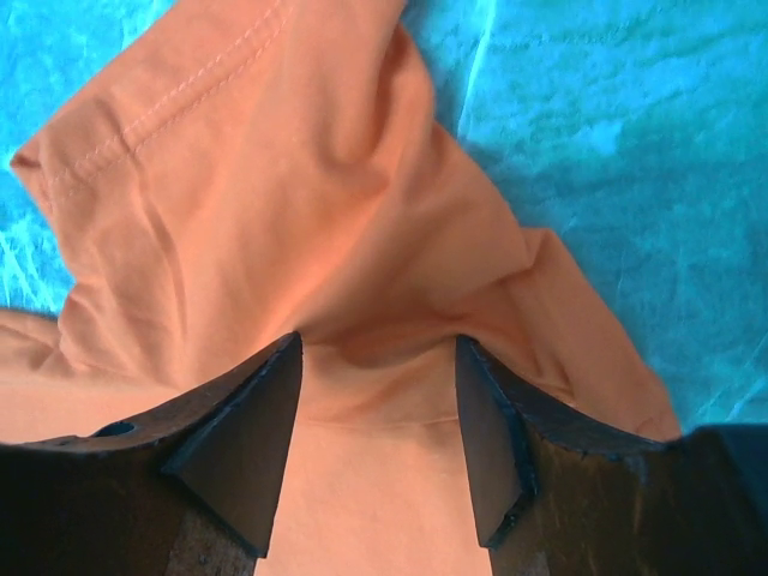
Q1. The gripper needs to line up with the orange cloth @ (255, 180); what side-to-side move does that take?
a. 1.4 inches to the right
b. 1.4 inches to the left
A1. b. 1.4 inches to the left

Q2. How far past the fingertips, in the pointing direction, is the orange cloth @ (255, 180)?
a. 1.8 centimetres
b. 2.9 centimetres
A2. b. 2.9 centimetres

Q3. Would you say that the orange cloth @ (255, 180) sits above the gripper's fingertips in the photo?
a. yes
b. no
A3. a. yes

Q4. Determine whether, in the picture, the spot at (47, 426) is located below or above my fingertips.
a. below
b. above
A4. a. below

